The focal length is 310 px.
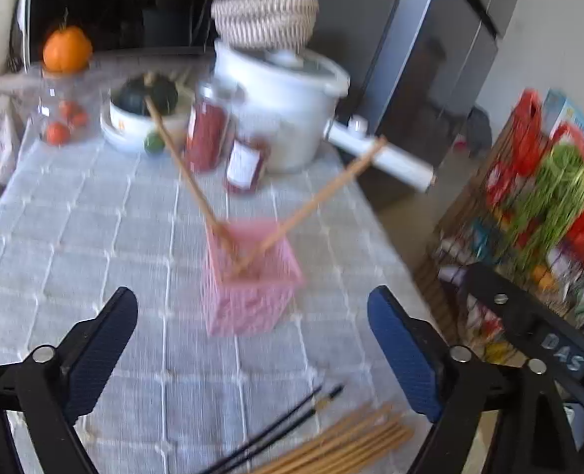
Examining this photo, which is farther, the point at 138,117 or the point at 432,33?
the point at 432,33

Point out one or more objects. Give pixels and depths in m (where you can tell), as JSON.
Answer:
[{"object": "grey checked tablecloth", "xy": [80, 232], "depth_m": 0.314}, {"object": "pink mesh holder", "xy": [250, 281]}]

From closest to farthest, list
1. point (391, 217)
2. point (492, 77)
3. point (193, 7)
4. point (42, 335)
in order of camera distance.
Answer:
point (42, 335) → point (193, 7) → point (391, 217) → point (492, 77)

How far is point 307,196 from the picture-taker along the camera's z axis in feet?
1.66

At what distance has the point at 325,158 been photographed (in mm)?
609

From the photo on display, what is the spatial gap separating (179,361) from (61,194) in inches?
11.16

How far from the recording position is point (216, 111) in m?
0.40

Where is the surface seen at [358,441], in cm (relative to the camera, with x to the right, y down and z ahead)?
(7.3, 20.7, 25.7)

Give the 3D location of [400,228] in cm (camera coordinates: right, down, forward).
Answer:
(41.1, -2.8, 111.8)

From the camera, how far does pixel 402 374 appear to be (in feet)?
0.29

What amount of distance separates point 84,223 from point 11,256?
0.11m

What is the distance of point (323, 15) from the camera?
1.953 feet

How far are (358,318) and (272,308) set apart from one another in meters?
0.14

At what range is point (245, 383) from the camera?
27.5 centimetres

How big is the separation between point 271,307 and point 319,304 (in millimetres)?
108

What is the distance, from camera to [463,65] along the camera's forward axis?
739 mm

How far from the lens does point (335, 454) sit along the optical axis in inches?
9.56

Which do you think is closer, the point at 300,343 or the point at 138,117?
the point at 300,343
